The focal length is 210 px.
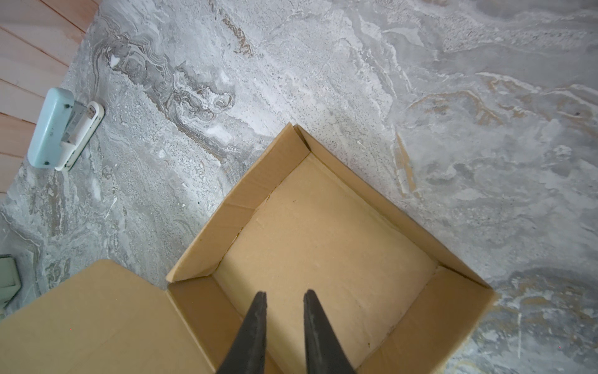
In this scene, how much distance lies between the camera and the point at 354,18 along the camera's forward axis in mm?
211

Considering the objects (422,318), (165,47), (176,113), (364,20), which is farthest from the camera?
(165,47)

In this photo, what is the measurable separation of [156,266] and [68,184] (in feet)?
0.664

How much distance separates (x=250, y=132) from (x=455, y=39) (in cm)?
20.1

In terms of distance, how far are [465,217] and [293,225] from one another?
13.5 cm

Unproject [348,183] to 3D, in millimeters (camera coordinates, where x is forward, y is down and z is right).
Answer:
(179, -1, 53)

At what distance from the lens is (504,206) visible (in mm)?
153

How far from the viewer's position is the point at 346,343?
0.551 feet

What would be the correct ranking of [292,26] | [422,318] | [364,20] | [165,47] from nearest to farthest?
[422,318] < [364,20] < [292,26] < [165,47]

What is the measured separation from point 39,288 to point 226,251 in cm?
30.0

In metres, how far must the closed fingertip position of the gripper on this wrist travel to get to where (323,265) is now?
0.092

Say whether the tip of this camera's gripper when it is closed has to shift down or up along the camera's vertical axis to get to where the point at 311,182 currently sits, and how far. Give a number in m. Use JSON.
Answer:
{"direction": "up", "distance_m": 0.052}

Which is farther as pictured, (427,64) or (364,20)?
(364,20)

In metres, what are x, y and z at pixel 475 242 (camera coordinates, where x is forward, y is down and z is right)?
(0.154, 0.040, 0.140)

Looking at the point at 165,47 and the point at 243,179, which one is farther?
the point at 165,47

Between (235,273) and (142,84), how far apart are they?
27.1 centimetres

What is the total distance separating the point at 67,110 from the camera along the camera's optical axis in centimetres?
26.7

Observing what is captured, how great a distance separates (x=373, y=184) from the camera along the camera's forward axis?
0.181 meters

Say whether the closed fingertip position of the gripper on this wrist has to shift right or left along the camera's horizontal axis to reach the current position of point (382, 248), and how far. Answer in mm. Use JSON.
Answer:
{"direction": "right", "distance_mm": 76}

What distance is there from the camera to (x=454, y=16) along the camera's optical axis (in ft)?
0.600

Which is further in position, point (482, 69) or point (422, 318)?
point (482, 69)

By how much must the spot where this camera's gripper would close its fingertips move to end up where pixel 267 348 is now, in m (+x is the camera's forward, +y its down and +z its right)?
(0.089, 0.084, -0.018)

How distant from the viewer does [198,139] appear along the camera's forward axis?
246 millimetres

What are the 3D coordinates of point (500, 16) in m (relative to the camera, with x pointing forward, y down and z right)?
(0.172, -0.129, 0.177)

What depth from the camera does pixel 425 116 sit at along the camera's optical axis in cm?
17.7

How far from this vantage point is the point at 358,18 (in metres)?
0.209

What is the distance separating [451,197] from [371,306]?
102mm
